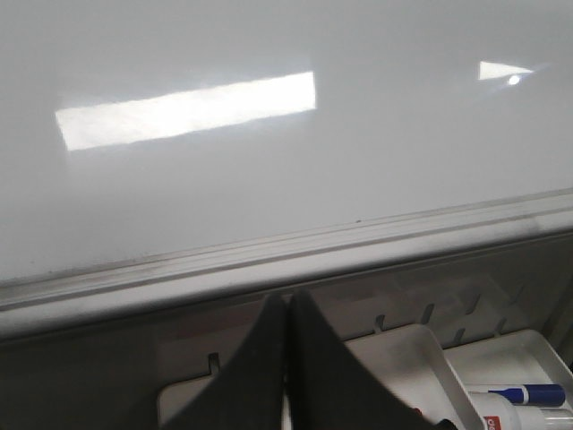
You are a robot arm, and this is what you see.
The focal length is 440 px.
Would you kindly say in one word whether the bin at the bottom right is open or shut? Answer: Open
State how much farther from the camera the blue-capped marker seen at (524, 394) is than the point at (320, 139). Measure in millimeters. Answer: 68 millimetres.
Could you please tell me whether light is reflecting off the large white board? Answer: Yes, bright reflections are visible on the board.
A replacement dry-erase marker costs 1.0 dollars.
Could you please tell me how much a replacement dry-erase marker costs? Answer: A replacement dry-erase marker costs 1.0 dollars.
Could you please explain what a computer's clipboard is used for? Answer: It temporarily holds copied or cut data so that it can be pasted elsewhere.
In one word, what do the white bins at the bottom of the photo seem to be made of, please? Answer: Plastic
